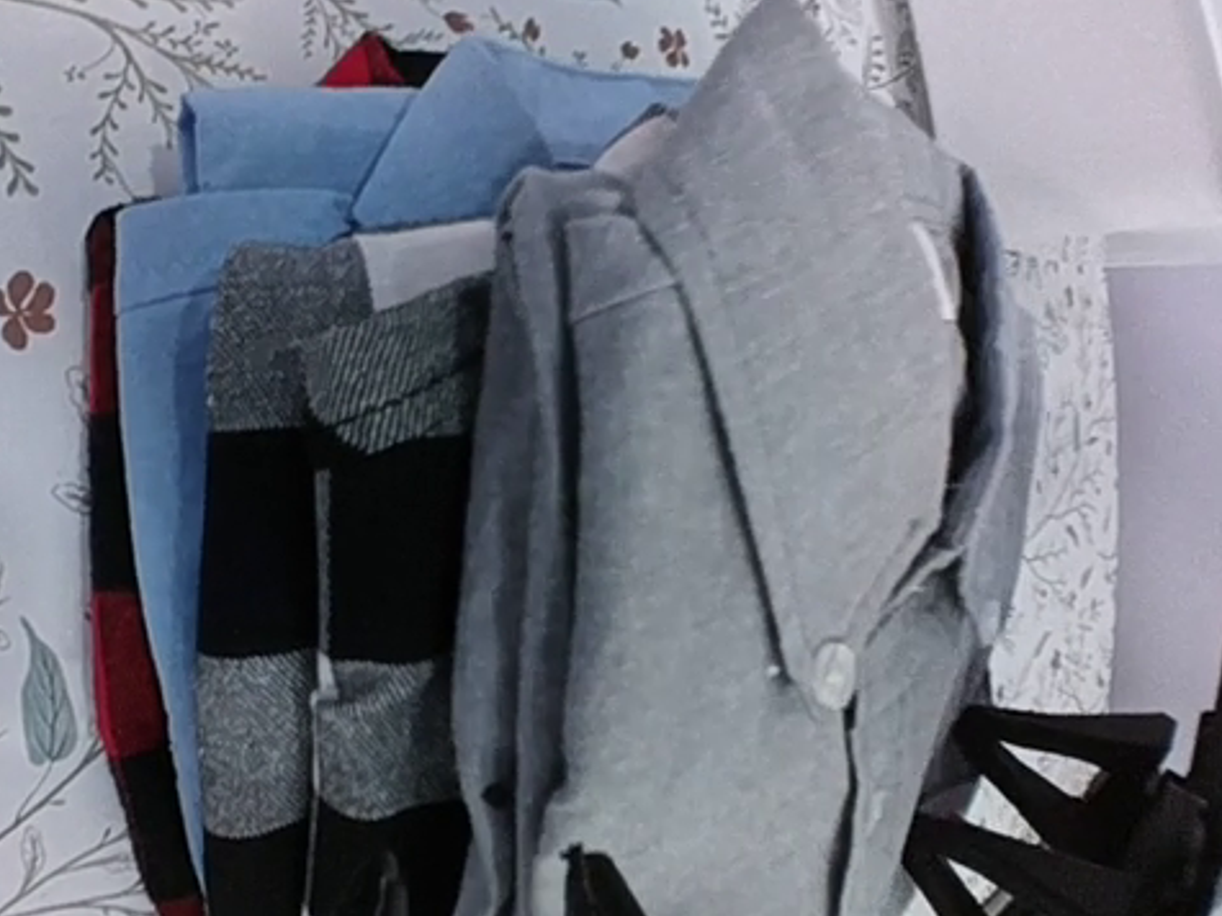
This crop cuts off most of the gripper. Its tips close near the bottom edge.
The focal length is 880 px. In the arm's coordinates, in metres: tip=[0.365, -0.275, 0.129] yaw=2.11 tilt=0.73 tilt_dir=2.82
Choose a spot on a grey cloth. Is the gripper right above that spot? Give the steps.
Grey cloth: pixel (757, 428)
Spot straight below the gripper: (297, 744)
Gap right in the image ≈ 0.047 m
Gap up in the image ≈ 0.053 m
Image right, in the arm's axes = (cos(yaw), sin(yaw)) = (cos(2.11), sin(2.11)) = (-0.513, 0.858)
Image up, in the arm's axes = (-sin(yaw), cos(yaw)) = (-0.858, -0.513)
Move = gap right × image right + gap up × image up = 0.047 × (-0.513, 0.858) + 0.053 × (-0.858, -0.513) = (-0.070, 0.013) m
New position = tip + move = (0.365, -0.275) + (-0.070, 0.013) = (0.295, -0.262) m
Length of the move = √((-0.070)² + 0.013²) = 0.071 m
Lined up (within 0.02 m)? 0.071 ≥ 0.02, so no
